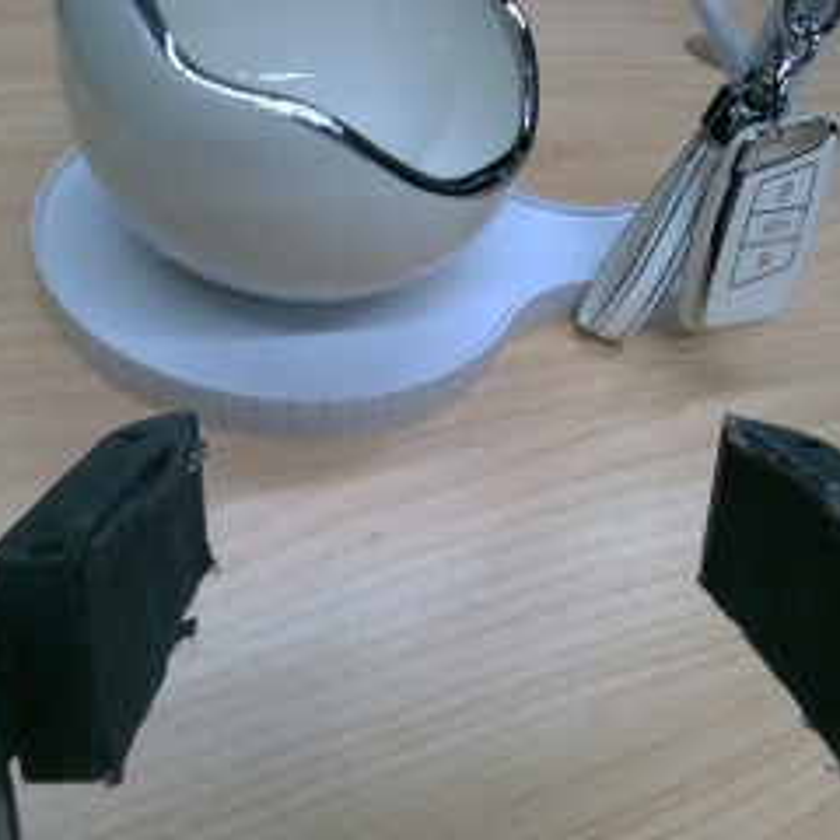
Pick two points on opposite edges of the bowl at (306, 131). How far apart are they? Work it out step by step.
True size ≈ 12.0 cm
Edge pixels: (82, 150), (526, 150)
Size in pixels = 526 - 82 = 444 px
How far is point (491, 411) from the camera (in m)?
0.245
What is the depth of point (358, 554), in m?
0.204
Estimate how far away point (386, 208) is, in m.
0.188
